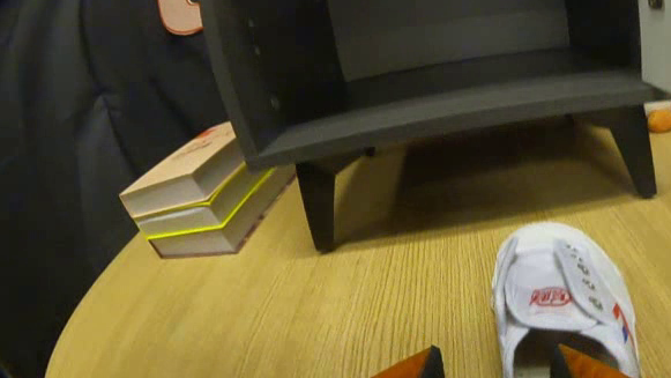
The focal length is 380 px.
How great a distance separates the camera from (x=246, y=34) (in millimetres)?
293

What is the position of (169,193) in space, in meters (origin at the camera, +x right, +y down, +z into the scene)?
(-0.208, 0.004, 0.429)

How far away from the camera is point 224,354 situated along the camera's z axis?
0.276 metres

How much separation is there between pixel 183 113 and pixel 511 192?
776mm

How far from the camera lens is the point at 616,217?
0.784 feet

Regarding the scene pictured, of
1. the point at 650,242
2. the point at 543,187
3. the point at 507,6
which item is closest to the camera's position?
the point at 650,242

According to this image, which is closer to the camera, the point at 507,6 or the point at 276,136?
the point at 276,136

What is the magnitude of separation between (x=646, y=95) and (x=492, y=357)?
23.8cm

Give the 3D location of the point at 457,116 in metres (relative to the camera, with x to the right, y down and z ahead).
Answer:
(0.083, -0.059, 0.249)

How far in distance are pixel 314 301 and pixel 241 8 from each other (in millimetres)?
278

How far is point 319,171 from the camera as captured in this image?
32.7 cm

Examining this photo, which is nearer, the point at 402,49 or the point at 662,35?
the point at 662,35

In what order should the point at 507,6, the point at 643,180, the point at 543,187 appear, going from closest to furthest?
the point at 643,180 < the point at 543,187 < the point at 507,6

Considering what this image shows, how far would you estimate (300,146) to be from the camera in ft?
0.944

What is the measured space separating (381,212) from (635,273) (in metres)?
0.245

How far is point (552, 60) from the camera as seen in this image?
1.079 ft

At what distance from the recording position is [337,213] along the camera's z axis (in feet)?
1.351

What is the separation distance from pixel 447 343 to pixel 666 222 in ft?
0.672

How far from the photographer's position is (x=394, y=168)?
0.465 meters

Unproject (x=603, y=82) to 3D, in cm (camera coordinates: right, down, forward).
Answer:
(19.9, -10.1, 23.0)

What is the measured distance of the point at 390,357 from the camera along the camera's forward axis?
0.216m

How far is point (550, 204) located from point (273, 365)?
27.6cm
